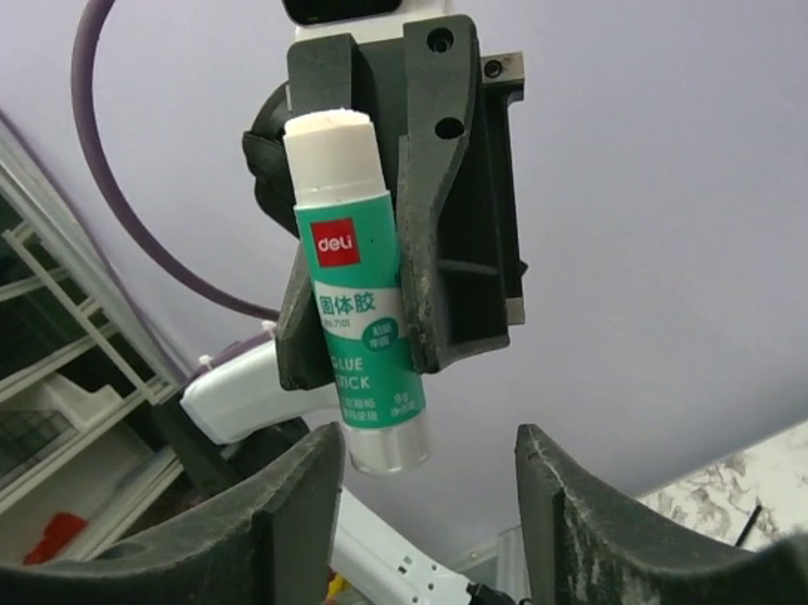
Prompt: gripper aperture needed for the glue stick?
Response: 0.7 inches

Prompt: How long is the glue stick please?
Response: 3.0 inches

